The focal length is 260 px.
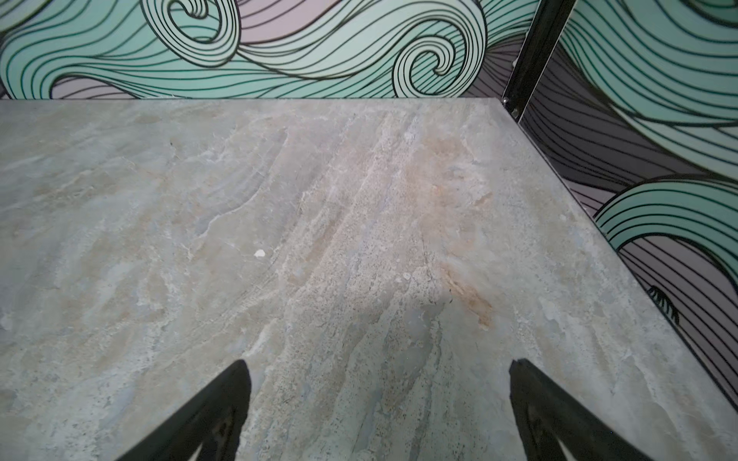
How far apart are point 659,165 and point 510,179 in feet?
0.400

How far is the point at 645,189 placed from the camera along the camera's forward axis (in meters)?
0.248

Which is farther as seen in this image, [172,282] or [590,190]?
[590,190]

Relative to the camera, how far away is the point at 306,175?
27.3 centimetres

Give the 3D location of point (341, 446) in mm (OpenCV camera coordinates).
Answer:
(-19, 112, 142)

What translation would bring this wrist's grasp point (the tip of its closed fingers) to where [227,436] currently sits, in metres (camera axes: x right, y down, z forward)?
(-0.049, 0.013, -0.011)

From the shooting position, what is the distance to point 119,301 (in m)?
0.181

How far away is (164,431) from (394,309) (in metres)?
0.144

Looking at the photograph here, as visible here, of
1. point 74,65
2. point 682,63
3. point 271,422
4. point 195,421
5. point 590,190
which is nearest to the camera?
point 195,421

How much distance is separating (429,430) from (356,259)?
0.382ft

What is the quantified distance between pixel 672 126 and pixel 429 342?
0.278 metres

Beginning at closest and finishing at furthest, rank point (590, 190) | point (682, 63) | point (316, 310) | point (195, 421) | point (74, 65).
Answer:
1. point (195, 421)
2. point (316, 310)
3. point (682, 63)
4. point (590, 190)
5. point (74, 65)

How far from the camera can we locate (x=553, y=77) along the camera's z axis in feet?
1.120

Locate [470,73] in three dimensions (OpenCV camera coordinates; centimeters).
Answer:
(15.7, -23.9, 43.1)

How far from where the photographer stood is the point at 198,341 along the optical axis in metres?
0.169

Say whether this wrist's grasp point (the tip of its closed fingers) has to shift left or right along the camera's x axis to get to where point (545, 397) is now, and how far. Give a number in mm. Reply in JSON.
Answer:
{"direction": "right", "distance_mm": 50}

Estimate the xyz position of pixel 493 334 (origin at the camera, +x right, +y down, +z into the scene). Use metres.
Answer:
(0.084, 0.071, 0.185)

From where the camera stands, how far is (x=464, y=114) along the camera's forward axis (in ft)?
1.228

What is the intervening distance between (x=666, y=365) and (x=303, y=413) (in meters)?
0.247

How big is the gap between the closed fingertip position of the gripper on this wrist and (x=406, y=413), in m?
0.080

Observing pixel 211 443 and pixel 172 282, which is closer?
pixel 211 443

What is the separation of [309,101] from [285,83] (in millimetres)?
72

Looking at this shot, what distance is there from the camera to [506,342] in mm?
182

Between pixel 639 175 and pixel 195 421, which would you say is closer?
pixel 195 421

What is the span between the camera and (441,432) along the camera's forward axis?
149mm

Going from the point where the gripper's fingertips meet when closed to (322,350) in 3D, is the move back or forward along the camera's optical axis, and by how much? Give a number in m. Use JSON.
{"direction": "forward", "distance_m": 0.076}

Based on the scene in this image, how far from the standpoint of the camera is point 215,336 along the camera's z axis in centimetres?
17.2
